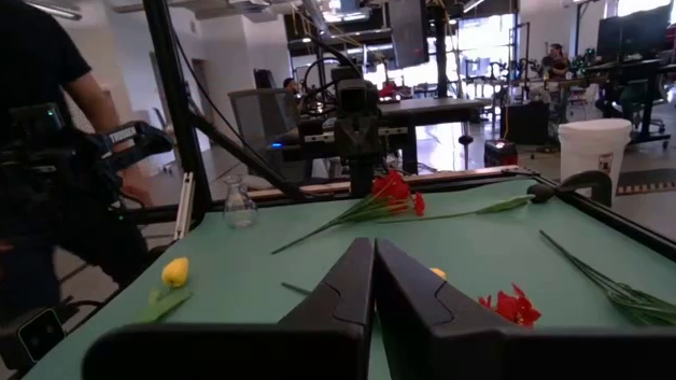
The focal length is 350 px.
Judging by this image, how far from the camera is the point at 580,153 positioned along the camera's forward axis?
106.59 inches

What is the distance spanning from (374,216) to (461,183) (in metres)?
0.243

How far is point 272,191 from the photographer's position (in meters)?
0.823

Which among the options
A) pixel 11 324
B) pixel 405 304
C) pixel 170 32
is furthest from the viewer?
pixel 170 32

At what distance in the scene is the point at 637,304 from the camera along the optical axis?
1.114 ft

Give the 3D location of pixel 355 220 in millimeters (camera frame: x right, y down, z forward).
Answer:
(33, 56, 646)

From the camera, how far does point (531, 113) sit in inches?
163.71

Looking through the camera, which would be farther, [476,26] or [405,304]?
[476,26]

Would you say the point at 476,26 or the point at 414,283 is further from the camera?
the point at 476,26

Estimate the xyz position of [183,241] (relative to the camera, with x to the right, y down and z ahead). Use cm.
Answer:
(-28.8, 9.7, 65.3)

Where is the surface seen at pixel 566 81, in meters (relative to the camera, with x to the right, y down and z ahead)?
(2.584, -1.227, 3.911)

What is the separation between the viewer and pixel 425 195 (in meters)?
0.733

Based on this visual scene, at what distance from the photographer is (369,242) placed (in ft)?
0.343

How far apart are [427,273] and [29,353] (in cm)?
45.9

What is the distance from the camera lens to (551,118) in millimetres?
4229

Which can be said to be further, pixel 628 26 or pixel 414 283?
pixel 628 26

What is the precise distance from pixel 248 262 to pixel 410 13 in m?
1.226

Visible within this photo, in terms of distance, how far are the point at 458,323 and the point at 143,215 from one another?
2.880ft

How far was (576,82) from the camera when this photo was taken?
3.903 metres

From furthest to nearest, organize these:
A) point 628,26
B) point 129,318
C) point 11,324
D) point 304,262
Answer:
point 628,26 → point 304,262 → point 129,318 → point 11,324

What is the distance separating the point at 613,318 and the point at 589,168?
294.5cm

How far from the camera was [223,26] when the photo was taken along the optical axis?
460.2cm

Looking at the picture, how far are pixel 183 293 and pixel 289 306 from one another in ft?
0.525
